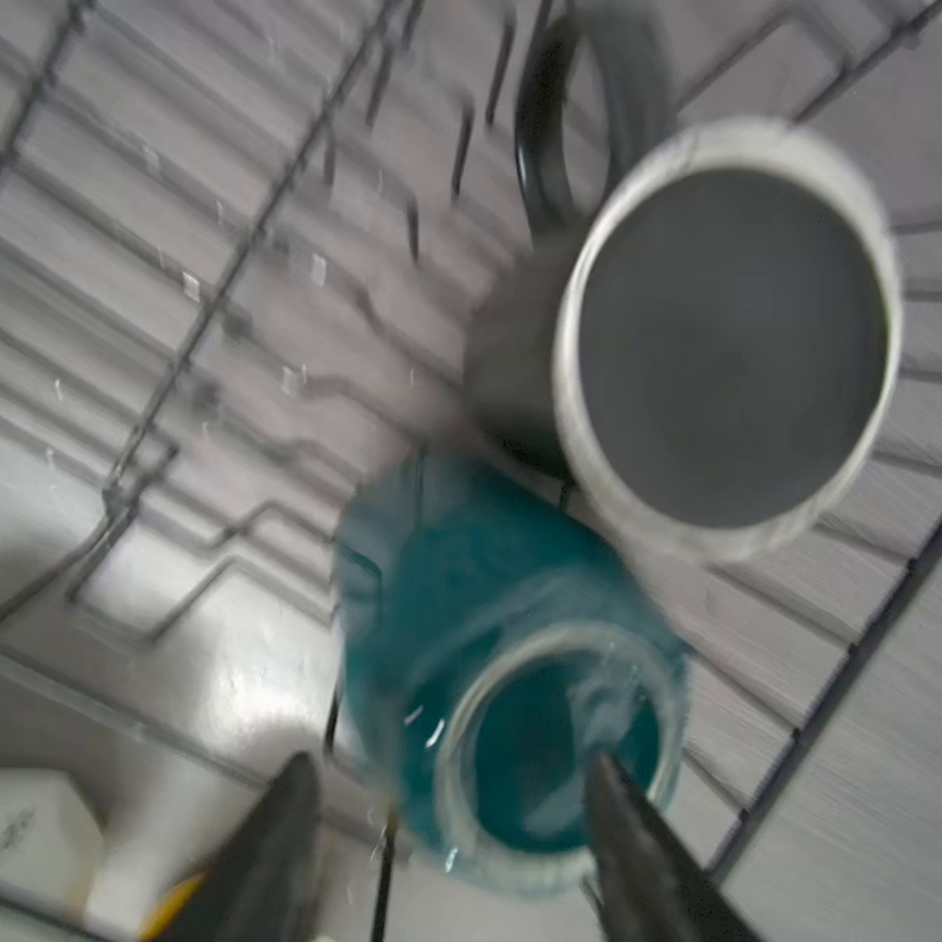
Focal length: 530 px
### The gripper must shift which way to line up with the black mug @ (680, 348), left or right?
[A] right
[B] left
[A]

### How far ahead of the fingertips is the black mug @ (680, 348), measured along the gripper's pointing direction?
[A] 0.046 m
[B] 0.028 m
[A]

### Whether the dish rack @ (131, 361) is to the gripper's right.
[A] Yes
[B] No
[B]

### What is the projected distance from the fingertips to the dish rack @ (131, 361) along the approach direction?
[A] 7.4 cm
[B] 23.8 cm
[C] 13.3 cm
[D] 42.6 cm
[C]

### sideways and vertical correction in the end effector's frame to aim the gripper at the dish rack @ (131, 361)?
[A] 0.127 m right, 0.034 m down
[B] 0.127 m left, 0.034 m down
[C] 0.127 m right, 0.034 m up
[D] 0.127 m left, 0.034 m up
[D]

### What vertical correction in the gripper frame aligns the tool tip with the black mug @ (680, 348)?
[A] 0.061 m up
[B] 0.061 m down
[A]

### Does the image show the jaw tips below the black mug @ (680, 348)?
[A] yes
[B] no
[A]

